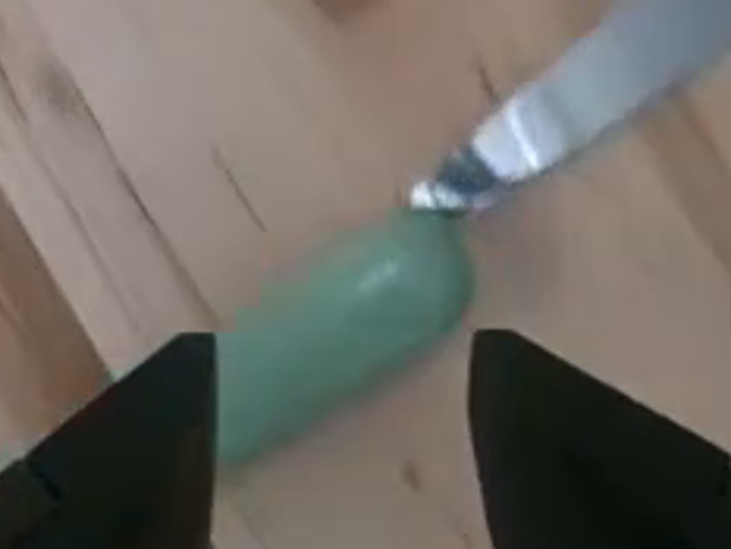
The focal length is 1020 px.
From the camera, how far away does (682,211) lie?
0.161m

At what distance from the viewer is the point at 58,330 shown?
15.2 cm

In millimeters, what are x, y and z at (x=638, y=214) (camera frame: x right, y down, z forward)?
(41, -9, 161)

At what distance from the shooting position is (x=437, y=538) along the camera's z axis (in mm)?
155

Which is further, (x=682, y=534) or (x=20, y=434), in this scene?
(x=20, y=434)

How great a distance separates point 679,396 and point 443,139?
52 millimetres

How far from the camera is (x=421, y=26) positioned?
0.523 ft

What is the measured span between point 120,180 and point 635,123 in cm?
8.0

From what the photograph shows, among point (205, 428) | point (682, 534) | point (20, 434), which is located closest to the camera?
point (682, 534)

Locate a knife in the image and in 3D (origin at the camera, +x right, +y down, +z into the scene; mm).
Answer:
(638,20), at (42, -40, 162)

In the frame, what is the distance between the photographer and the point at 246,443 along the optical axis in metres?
0.148

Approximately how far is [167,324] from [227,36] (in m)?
0.046

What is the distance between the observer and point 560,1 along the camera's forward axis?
162 millimetres

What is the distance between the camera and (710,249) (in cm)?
16.1

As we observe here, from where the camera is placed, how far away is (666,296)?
160 mm

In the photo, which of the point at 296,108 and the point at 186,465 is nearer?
the point at 186,465

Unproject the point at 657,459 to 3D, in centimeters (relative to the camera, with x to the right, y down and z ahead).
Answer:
(2.1, 1.3, 7.8)
